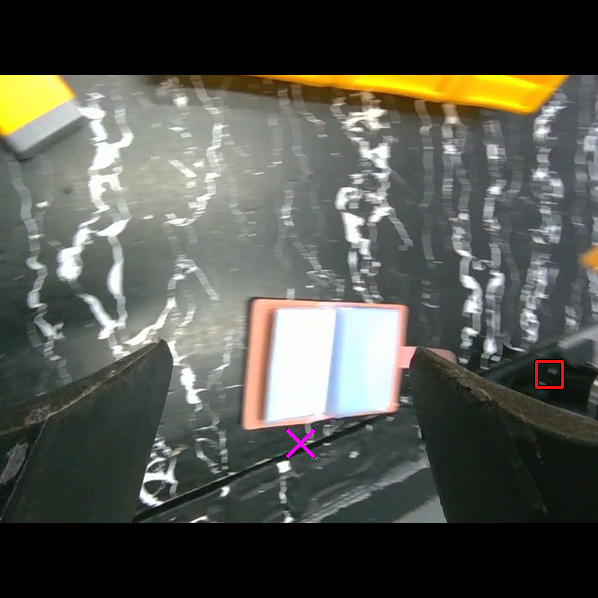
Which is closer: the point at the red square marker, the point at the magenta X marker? the point at the magenta X marker
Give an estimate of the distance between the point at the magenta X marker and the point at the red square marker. approximately 351 millimeters
